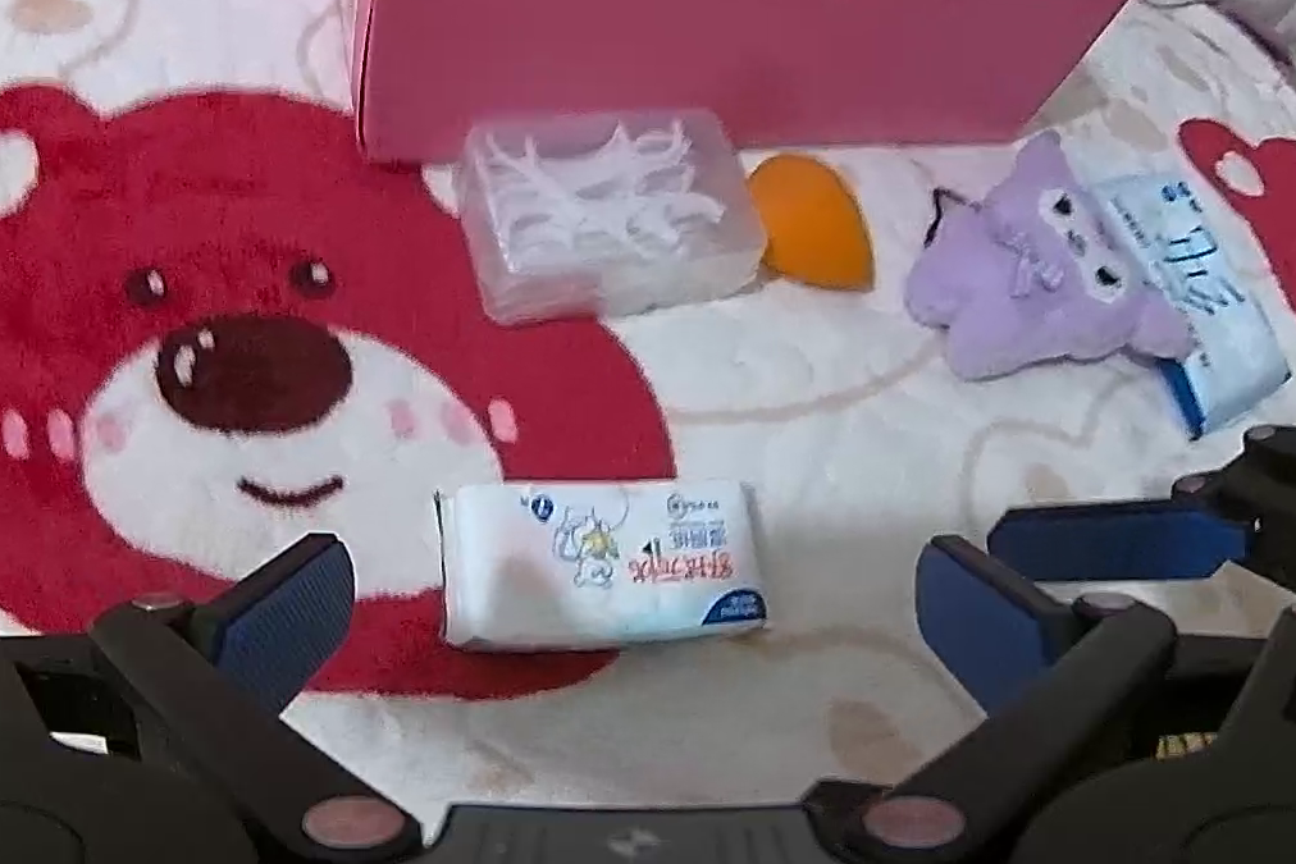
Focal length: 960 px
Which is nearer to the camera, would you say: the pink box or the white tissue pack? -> The white tissue pack
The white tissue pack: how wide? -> About 0.043 metres
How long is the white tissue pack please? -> About 0.082 metres
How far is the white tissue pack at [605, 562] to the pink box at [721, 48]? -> About 0.162 metres
